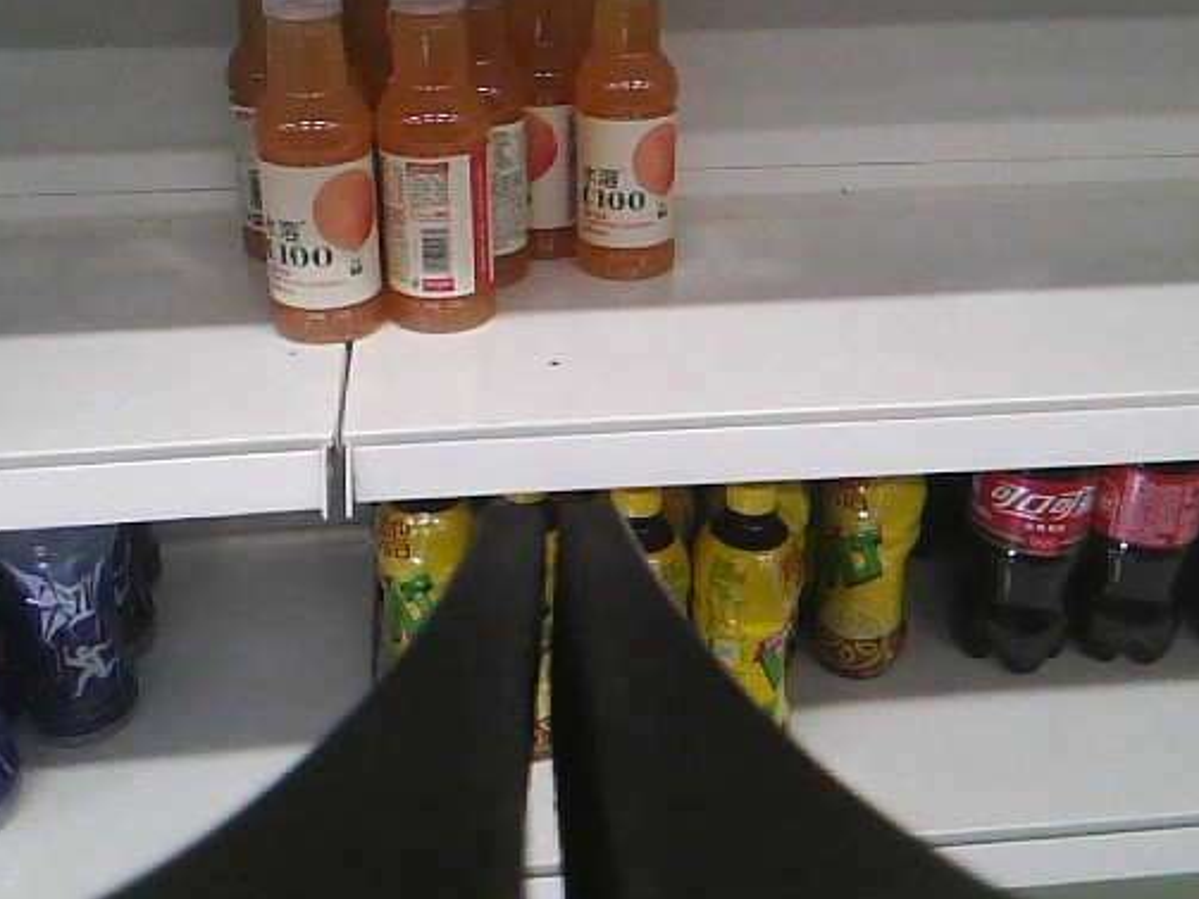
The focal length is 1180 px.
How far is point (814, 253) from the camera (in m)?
0.781
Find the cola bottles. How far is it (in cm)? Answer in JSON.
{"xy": [1033, 561], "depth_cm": 80.0}
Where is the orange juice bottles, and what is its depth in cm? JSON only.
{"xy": [435, 156], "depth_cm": 62.8}
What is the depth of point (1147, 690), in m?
0.825
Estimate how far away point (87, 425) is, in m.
0.578
